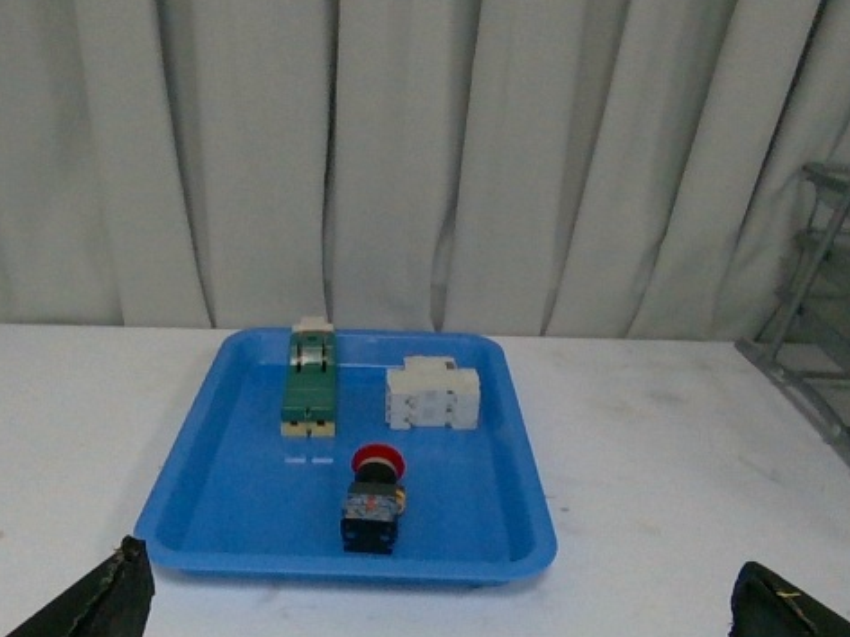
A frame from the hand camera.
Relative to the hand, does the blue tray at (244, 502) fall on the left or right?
Left
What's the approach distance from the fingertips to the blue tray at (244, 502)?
About 0.344 metres
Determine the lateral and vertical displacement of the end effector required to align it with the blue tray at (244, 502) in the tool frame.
Left by 0.097 metres, down by 0.257 metres
